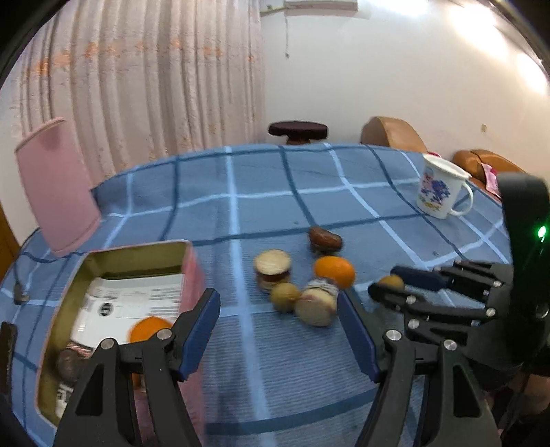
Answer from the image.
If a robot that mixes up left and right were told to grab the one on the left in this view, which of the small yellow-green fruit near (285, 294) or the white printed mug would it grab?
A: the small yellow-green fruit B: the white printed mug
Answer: B
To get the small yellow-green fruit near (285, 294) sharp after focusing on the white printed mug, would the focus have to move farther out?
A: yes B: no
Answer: B
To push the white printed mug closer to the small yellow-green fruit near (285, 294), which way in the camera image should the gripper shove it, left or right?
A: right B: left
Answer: B
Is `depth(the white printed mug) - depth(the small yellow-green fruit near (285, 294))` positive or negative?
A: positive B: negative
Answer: A
